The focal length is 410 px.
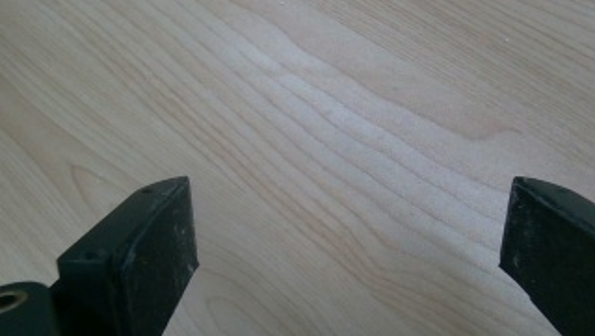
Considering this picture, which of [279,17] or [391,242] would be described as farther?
[279,17]

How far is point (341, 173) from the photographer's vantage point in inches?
7.14

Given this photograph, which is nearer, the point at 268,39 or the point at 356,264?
the point at 356,264

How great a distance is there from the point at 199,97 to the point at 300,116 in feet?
0.18

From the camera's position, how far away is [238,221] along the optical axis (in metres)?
0.19

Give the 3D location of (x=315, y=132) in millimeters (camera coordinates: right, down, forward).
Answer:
(9, -16, 190)

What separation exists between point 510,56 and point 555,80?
21mm

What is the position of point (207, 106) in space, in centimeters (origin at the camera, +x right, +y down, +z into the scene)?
(-4.5, -3.1, 21.0)

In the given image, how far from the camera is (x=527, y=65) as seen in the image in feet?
0.56

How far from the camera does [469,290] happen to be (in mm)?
153

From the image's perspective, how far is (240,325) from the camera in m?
0.18

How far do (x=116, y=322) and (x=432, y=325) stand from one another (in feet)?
0.41

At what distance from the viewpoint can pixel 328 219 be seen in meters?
0.18

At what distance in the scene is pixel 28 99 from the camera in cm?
23.4

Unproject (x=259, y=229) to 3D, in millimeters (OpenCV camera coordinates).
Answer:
(-17, 28, 185)

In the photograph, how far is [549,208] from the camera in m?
0.08

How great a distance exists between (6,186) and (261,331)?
15.9 centimetres

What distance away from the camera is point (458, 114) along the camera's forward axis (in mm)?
173

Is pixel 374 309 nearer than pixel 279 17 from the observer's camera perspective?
Yes

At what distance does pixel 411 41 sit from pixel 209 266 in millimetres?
141
